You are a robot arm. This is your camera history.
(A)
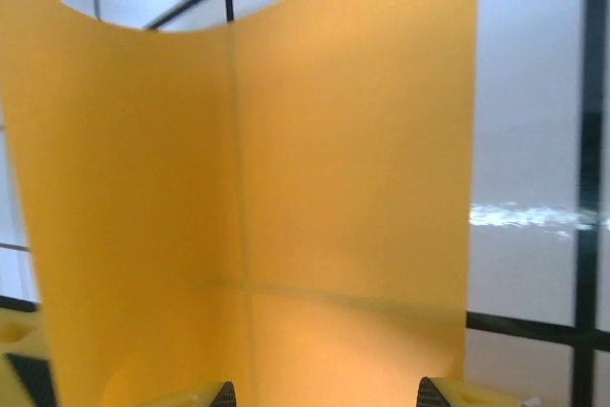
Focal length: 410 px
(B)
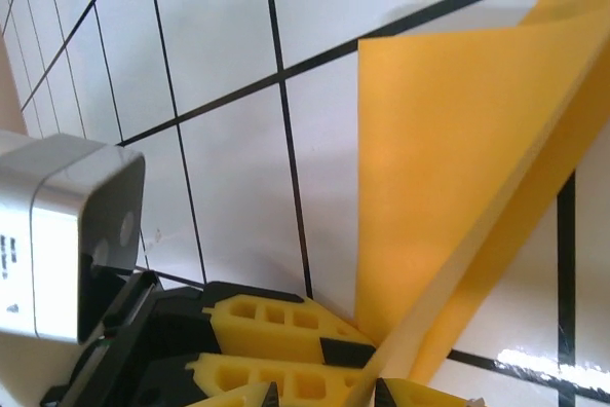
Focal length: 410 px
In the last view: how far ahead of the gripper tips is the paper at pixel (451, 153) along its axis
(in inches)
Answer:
1.8 in more.
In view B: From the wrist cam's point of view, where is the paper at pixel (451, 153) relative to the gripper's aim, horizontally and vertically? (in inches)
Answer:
Adjust 1.4 in to the right and 1.8 in up.
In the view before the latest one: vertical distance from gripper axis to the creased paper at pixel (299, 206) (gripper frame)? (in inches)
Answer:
A correction of 1.2 in up.
